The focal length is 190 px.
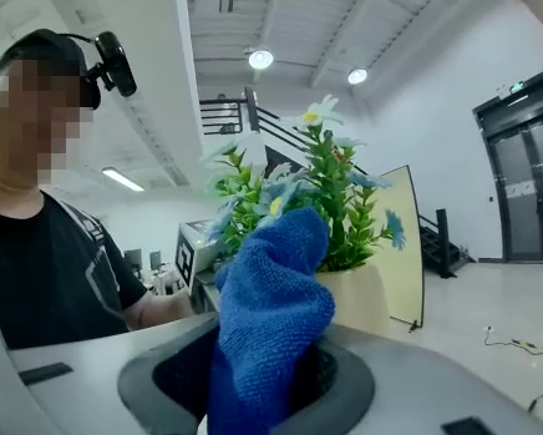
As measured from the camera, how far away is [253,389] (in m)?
0.065

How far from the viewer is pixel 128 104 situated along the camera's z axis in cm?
156.9

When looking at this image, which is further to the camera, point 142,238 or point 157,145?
point 142,238

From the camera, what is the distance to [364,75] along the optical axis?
408.5 cm

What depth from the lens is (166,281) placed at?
11.375 ft

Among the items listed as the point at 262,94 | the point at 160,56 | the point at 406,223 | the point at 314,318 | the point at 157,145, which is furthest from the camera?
the point at 262,94

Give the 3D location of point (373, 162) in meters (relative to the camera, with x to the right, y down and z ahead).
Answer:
(3.201, -1.712, 5.513)

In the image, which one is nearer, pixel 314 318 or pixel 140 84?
pixel 314 318

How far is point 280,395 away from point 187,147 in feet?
8.403

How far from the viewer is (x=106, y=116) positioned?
1.565 metres

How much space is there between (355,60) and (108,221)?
8189 millimetres

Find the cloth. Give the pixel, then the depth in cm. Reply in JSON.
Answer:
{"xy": [269, 325], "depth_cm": 7.4}

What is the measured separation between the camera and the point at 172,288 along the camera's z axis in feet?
11.845

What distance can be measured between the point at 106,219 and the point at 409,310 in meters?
6.014

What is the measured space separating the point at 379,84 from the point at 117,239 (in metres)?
8.594

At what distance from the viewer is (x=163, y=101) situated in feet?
4.310

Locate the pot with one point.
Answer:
[365,296]

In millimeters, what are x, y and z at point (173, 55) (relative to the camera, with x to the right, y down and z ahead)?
(-617, -1087, 921)

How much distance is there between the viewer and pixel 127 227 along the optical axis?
12.216ft
